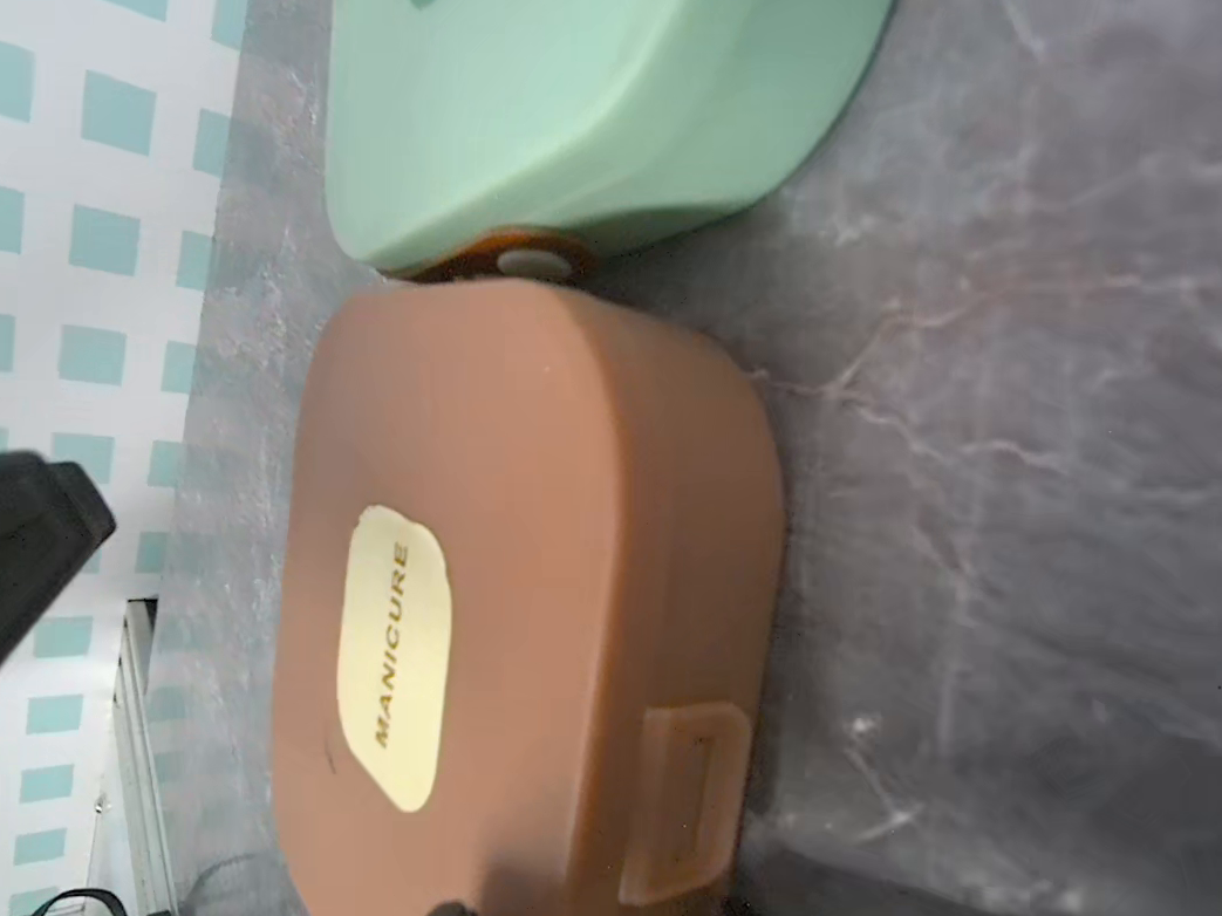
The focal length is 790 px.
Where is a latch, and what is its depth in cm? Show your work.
Location: (690, 798)
Endpoints: (674, 899), (701, 703)
Size in the image = sqrt((701 - 674)^2 + (899 - 703)^2) = 198 px
Physical size ≈ 2.2 cm
Depth = focal length * physical size / size in the image = 790 * 2.2 / 198 = 8.8 cm
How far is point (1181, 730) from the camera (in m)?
0.066
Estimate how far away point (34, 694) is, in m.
0.508
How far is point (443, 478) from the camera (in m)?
0.114
